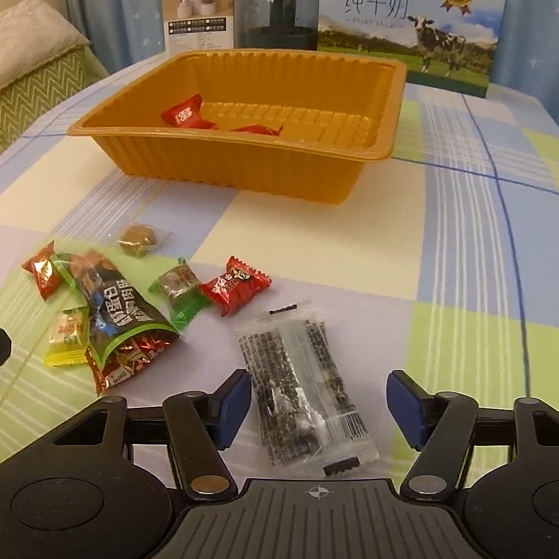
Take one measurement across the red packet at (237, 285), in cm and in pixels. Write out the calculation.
Physical size ≈ 2.2 cm
Edge pixels: (226, 271), (249, 301)
Size in pixels = √((249 - 226)² + (301 - 271)²) = 38 px
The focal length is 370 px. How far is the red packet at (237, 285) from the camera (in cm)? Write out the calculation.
Distance from the camera = focal length × physical size / size in pixels = 370 × 2.2 / 38 = 21.4 cm
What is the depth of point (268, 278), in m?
0.219
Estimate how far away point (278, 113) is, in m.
0.382
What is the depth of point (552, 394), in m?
0.178
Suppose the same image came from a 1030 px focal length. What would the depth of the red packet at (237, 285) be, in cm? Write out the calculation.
Distance from the camera = focal length × physical size / size in pixels = 1030 × 2.2 / 38 = 59.6 cm
